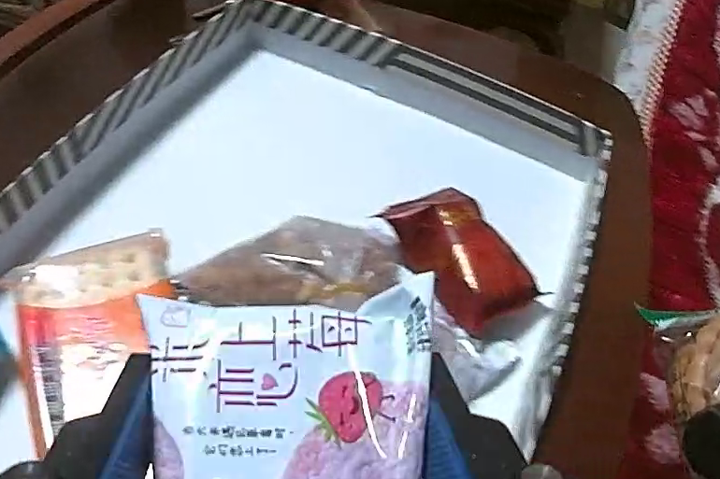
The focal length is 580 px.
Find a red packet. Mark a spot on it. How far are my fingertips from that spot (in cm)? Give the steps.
Where the fingertips would meet: at (281, 368), depth ≈ 13.1 cm
Red packet: at (463, 253), depth ≈ 21.9 cm
Forward = object depth - fingertip depth = 21.9 - 13.1 = 8.8 cm
Right of the fingertips ≈ 7.2 cm
Down from the fingertips ≈ -2.1 cm
Straight-line distance = √(forward² + right² + down²) = √(8.8² + 7.2² + (-2.1)²) = 11.6 cm
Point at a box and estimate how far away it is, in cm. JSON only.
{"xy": [139, 98], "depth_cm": 27.6}
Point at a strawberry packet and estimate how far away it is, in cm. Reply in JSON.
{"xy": [290, 416], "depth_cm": 10.4}
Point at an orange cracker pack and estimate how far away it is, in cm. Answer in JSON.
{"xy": [79, 323], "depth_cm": 17.8}
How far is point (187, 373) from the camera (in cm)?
10.8
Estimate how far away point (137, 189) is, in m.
0.270
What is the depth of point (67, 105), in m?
0.317
